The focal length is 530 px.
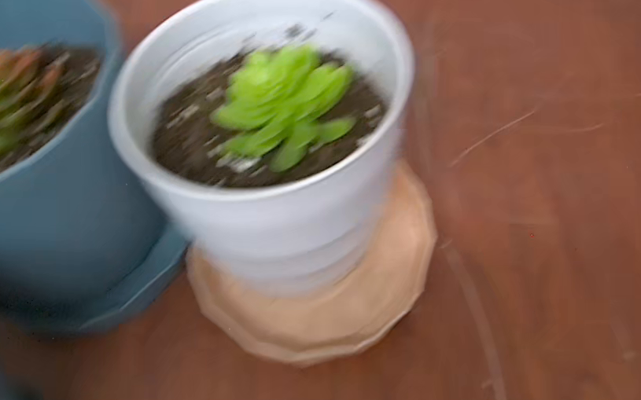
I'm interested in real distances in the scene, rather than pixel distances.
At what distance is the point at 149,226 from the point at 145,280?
31 millimetres

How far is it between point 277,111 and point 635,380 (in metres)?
0.214

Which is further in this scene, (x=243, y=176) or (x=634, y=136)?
(x=634, y=136)

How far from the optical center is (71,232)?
23.9cm

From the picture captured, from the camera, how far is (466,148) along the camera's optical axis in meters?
0.351

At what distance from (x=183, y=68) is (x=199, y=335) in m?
0.134

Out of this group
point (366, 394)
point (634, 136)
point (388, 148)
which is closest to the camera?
point (388, 148)

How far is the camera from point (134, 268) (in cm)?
29.3

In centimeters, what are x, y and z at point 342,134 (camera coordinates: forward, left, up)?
(23.3, -1.0, 2.8)

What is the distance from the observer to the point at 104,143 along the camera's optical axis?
22.5 cm

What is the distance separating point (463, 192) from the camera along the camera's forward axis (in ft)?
1.095

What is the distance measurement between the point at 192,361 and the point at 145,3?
31.9 cm

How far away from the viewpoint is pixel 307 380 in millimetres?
280

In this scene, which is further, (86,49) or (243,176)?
(86,49)

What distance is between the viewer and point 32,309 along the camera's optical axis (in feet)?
0.929

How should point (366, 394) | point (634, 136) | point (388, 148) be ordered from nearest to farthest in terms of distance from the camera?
point (388, 148), point (366, 394), point (634, 136)

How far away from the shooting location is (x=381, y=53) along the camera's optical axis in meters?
0.250

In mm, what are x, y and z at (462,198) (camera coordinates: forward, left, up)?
(331, -89, 2)

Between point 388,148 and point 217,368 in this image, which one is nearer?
point 388,148

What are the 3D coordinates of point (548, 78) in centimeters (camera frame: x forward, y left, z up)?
(37.7, -16.6, 8.3)

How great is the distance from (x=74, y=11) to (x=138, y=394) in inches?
7.65

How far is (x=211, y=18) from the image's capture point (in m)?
0.265

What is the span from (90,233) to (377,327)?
146 millimetres
